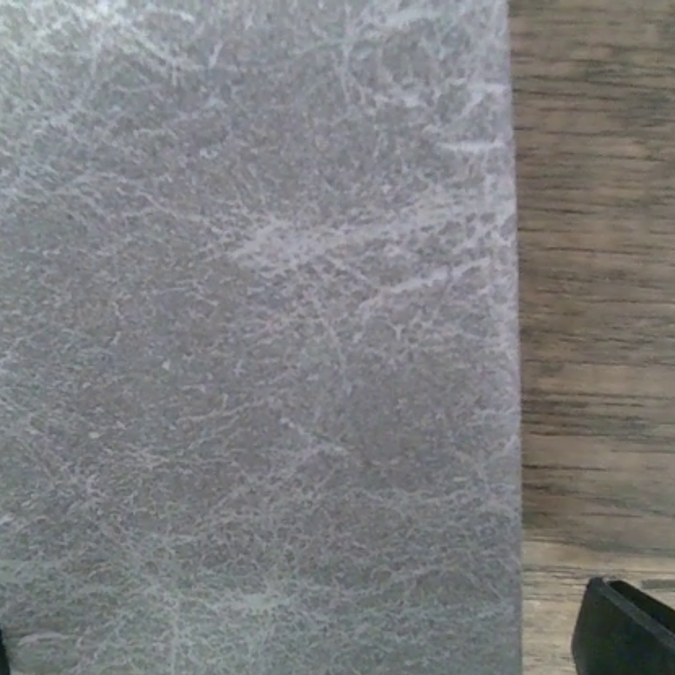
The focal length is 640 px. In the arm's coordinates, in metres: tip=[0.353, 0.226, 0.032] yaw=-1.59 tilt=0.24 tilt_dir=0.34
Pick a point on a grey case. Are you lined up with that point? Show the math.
Grey case: pixel (210, 231)
Spot straight below the gripper: (309, 619)
Error right in the picture ≈ -0.009 m
Error up in the picture ≈ 0.056 m
Picture right, in the arm's axes = (cos(yaw), sin(yaw)) = (cos(-1.59), sin(-1.59)) = (-0.019, -1.000)
Picture up, in the arm's axes = (-sin(yaw), cos(yaw)) = (1.000, -0.019)
Move = error right · picture right + error up · picture up = -0.009 · (-0.019, -1.000) + 0.056 · (1.000, -0.019) = (0.056, 0.008) m
Goal = tip + move = (0.353, 0.226) + (0.056, 0.008) = (0.409, 0.234) m
Length of the move = √(0.056² + 0.008²) = 0.057 m
Lined up (within 0.02 m)? 0.057 ≥ 0.02, so no
